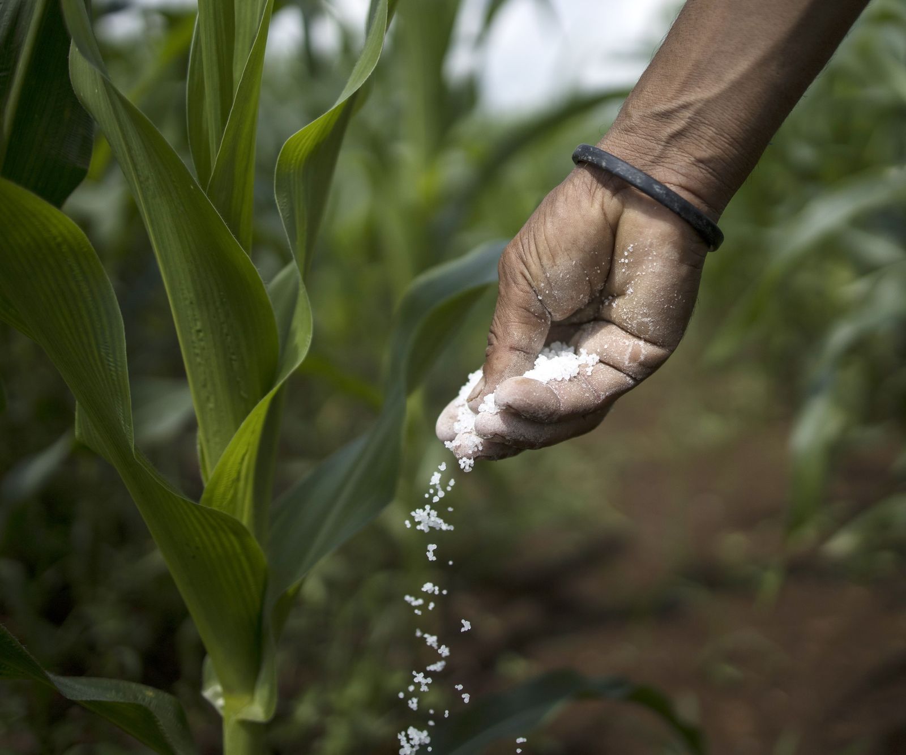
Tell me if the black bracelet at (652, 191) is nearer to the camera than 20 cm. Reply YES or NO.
NO
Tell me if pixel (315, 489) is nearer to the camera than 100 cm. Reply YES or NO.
YES
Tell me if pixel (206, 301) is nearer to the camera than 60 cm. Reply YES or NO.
YES
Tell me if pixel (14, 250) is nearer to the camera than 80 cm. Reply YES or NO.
YES
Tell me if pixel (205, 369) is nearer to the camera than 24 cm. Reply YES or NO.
NO
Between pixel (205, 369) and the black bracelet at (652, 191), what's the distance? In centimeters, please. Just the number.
20.9
